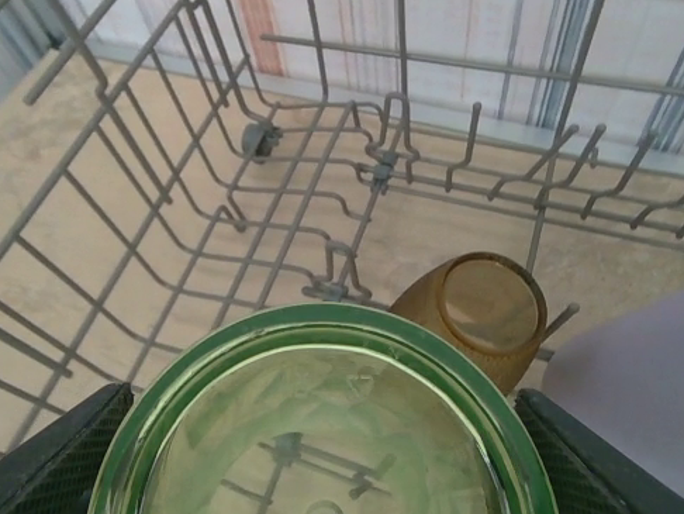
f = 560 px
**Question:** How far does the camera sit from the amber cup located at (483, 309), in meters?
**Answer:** 0.238 m.

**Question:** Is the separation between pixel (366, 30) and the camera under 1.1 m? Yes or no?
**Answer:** Yes.

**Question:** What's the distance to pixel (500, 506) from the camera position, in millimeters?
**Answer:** 84 mm.

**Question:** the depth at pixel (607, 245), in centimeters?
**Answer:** 38.7 cm.

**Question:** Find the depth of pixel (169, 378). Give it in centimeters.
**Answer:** 8.8 cm.

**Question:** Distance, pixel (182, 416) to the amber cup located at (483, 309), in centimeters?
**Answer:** 17.3 cm.

